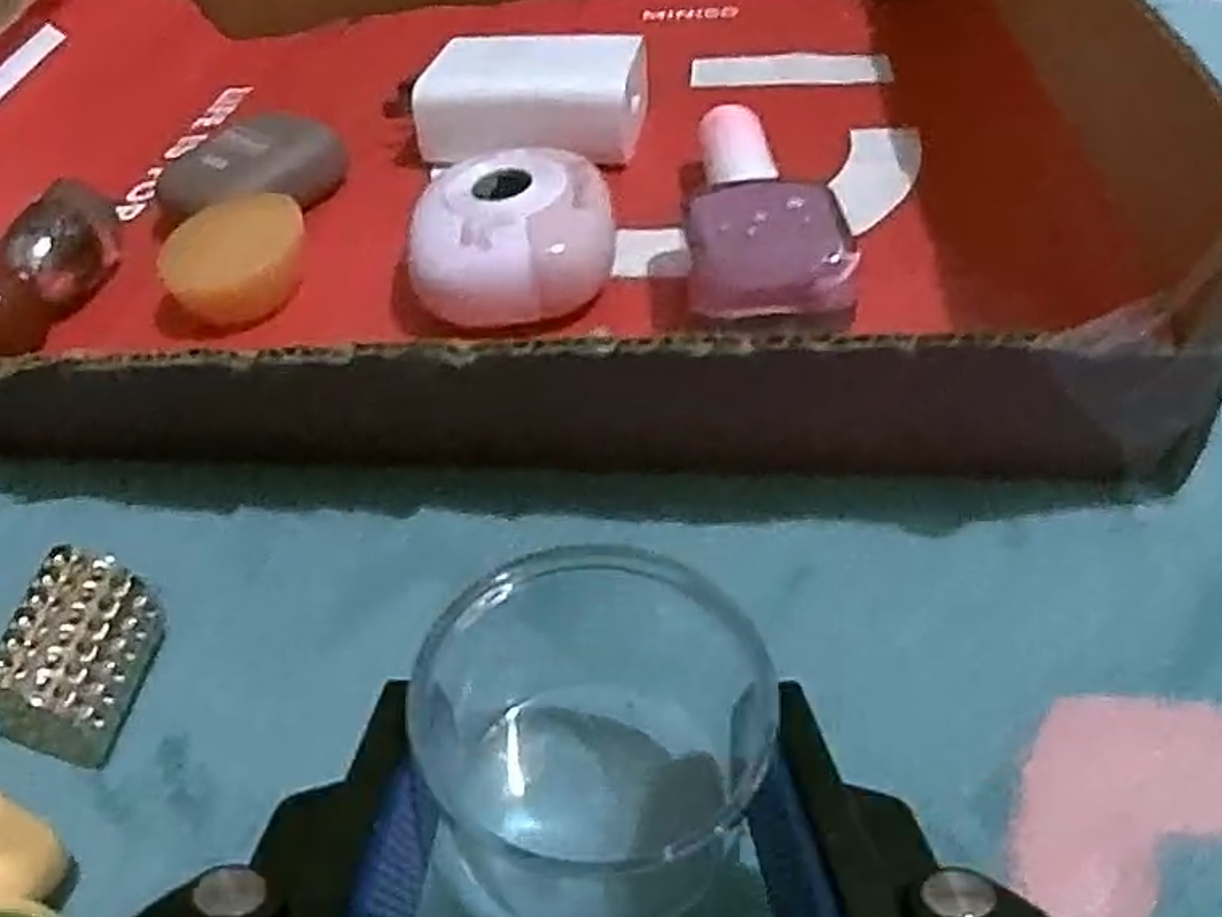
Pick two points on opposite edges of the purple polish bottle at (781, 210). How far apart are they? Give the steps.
Real size ≈ 3.3 cm
Opposite edges: (684, 217), (840, 207)
Size in the image = sqrt((840 - 684)^2 + (217 - 207)^2) = 156 px
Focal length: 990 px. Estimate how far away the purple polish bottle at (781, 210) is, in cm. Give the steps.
Depth = focal length * real size / size in the image = 990 * 3.3 / 156 = 20.9 cm
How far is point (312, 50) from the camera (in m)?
0.362
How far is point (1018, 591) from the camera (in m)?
0.153
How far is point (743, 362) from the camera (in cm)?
14.1
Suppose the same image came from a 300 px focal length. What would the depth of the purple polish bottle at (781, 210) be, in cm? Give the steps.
Depth = focal length * real size / size in the image = 300 * 3.3 / 156 = 6.3 cm
